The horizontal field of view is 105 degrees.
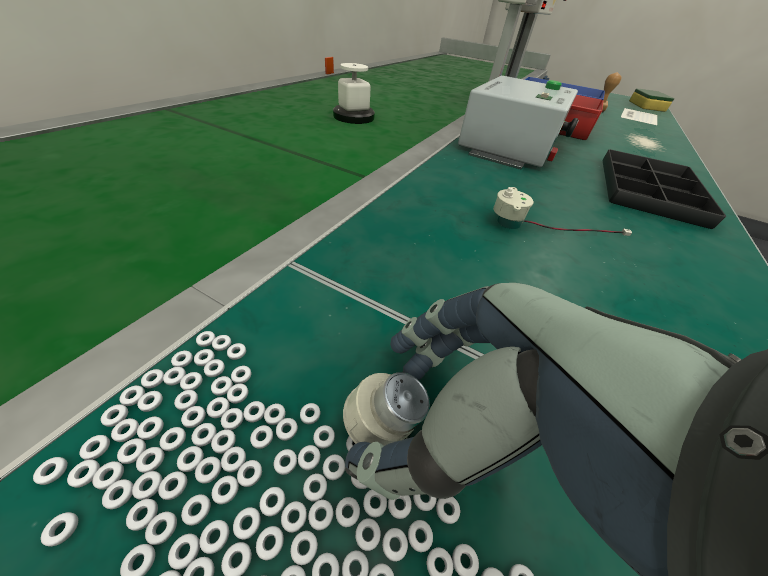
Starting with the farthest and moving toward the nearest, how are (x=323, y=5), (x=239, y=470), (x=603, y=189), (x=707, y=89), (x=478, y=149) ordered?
(x=707, y=89) > (x=323, y=5) > (x=478, y=149) > (x=603, y=189) > (x=239, y=470)

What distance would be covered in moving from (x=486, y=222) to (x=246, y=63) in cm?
74.8

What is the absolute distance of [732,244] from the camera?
325mm

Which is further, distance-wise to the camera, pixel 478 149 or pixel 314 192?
pixel 478 149

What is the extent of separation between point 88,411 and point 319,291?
0.14m

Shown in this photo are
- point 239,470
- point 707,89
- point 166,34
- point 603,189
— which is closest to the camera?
point 239,470

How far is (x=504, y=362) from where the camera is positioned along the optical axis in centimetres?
7.5

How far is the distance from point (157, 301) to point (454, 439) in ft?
0.73

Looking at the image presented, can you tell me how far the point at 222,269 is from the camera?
0.758ft

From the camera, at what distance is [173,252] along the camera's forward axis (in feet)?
0.81

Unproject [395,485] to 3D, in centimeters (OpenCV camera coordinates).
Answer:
(0.4, 6.3, 9.4)

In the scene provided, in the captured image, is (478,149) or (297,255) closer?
(297,255)

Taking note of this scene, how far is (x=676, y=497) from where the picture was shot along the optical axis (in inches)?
1.55

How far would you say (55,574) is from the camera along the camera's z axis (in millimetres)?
110

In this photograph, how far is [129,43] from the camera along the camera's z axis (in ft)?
1.70

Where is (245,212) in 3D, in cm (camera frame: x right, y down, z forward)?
(-13.9, -7.6, 29.8)

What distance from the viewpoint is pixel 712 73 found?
162.2 centimetres

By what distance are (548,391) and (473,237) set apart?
0.25m

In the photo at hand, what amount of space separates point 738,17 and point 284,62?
2.28m

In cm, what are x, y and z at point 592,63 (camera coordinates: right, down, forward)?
(128.5, -138.3, 182.8)

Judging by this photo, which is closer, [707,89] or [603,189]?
[603,189]

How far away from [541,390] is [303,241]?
0.23m

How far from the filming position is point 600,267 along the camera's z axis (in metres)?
0.27
